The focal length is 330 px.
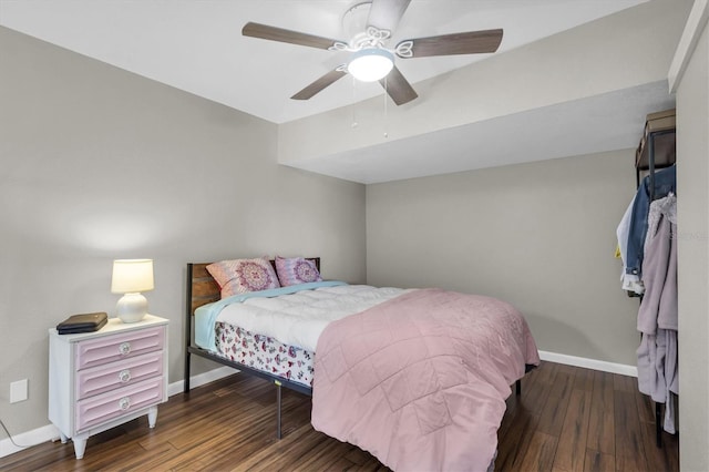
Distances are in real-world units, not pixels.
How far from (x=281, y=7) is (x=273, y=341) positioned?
6.84ft

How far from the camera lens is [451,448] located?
1.36 m

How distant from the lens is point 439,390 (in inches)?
58.3

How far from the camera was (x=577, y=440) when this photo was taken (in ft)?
6.93

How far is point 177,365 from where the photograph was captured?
9.42ft

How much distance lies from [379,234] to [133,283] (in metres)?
3.43

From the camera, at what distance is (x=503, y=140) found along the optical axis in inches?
117

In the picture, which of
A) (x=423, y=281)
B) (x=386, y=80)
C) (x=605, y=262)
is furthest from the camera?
(x=423, y=281)

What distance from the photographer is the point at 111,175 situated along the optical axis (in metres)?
2.51

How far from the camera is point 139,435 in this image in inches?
86.0

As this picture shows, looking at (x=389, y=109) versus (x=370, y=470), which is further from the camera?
(x=389, y=109)

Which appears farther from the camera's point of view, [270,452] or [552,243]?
[552,243]

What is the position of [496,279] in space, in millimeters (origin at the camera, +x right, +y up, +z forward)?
(1721, -529, 3967)

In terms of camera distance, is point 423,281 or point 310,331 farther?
point 423,281

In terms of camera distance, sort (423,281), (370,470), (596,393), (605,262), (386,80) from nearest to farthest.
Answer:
(370,470) < (386,80) < (596,393) < (605,262) < (423,281)

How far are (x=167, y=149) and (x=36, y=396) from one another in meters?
1.99

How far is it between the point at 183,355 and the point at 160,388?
0.63m

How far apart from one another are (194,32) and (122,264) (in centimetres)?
162

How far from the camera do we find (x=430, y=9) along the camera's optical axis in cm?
193

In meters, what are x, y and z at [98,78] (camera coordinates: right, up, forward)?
(-1.92, 1.18, 2.46)

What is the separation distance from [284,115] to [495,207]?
2.69 m

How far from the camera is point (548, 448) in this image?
204 centimetres

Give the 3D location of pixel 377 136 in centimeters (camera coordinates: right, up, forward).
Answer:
(21, 92, 304)
